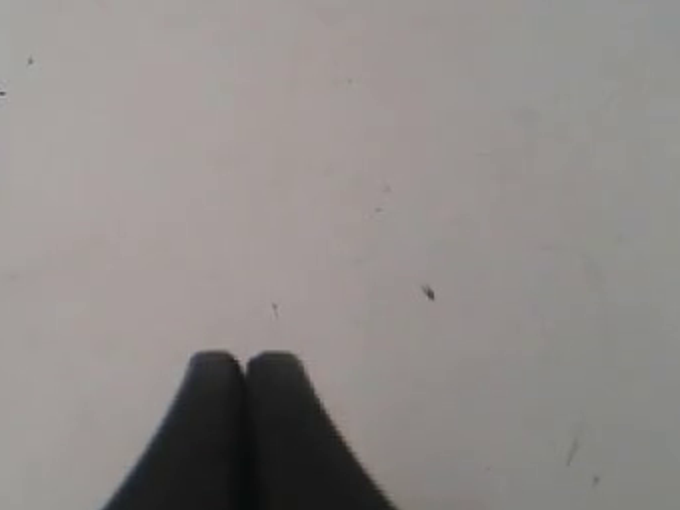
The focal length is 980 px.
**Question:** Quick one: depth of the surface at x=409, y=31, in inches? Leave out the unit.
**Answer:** 13.0

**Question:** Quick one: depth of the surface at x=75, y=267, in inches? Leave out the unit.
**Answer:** 10.7

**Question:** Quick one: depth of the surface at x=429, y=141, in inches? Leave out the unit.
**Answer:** 11.9

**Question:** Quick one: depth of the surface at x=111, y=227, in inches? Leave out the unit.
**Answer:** 11.0

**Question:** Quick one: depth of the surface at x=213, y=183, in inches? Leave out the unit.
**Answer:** 11.4

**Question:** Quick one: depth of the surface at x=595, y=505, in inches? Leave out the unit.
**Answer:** 9.9

